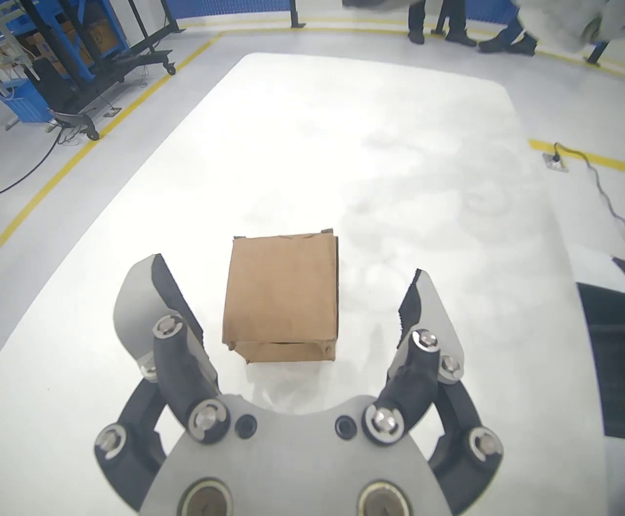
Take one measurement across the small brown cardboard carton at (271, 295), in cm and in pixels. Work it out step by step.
Actual span ≈ 7.2 cm
Edge pixels: (225, 295), (338, 295)
Span in the image = 338 - 225 = 113 px
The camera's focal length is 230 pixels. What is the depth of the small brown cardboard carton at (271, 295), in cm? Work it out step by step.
Depth = focal length × actual span / span in the image = 230 × 7.2 / 113 = 14.7 cm
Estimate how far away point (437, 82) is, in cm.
45.9
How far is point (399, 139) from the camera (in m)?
0.365
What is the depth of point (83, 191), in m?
1.286
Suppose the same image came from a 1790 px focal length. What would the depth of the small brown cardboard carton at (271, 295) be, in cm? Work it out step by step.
Depth = focal length × actual span / span in the image = 1790 × 7.2 / 113 = 114.1 cm
